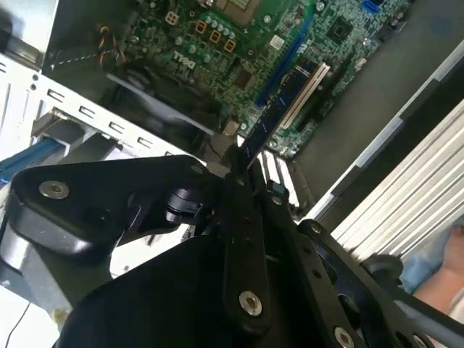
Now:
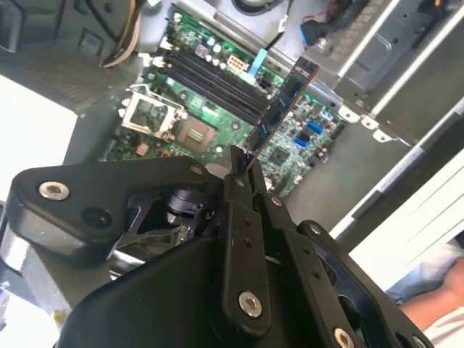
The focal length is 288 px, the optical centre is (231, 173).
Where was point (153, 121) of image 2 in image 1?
out of view
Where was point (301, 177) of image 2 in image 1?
[365, 60]
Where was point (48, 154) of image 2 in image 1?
out of view
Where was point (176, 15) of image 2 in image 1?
out of view
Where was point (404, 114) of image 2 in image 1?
out of view
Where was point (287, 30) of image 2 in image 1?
out of view
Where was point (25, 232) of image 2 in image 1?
on the gripper
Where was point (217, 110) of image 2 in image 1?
out of view
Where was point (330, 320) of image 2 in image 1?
on the gripper
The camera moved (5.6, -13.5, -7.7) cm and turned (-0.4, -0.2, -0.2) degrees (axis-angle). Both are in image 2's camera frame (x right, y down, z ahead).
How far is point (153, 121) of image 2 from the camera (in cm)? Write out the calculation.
Match in image 1: out of view, so can't triangulate
Estimated depth ~ 36.6 cm
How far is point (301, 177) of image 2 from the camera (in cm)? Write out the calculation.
Match in image 1: (365, 60)
Lens distortion: small
With the camera's turn undone = (365, 60) rotated by (0.4, 0.2, 0.2) degrees = (367, 58)
Disparity in y = 58 - 177 = -119 px
Pixels from centre = 58 - 173 = -115 px
Depth = (focal length * move down - pixels from centre * move ahead) / disparity = (288 * (-13.5) - (-115) * (-7.7)) / (-119) = (-3888 - 885.5) / (-119) = -4773.5 / (-119) = 40.1 cm
